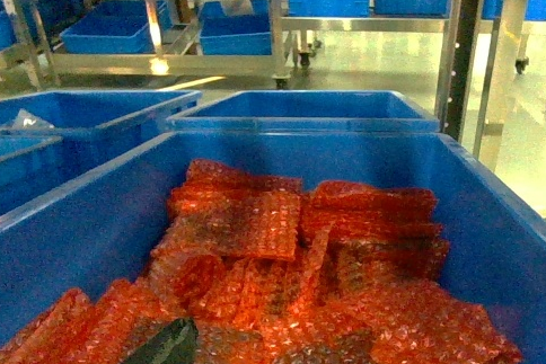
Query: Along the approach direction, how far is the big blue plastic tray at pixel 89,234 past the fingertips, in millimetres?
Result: 231
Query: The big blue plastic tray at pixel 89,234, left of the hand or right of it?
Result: left
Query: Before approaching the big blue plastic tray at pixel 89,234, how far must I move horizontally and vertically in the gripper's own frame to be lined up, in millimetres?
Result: left by 207, then down by 115
